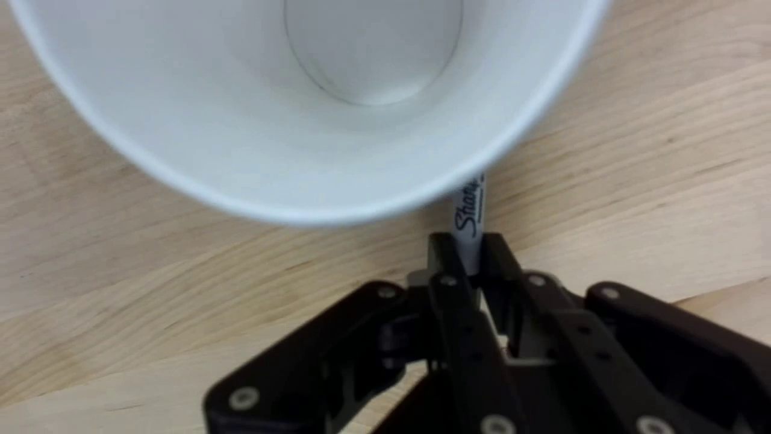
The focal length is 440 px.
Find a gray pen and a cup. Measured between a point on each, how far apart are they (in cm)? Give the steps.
Gray pen: pixel (470, 198), depth ≈ 16.6 cm
Cup: pixel (314, 112), depth ≈ 13.8 cm
Offset in the image plane ≈ 5.9 cm
Depth offset = 16.6 - 13.8 = 2.8 cm
Distance = √(offset in the image plane² + depth offset²) = √(5.9² + 2.8²) = 6.5 cm
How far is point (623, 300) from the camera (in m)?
0.116
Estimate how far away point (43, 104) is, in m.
0.180
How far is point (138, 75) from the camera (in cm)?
8.1
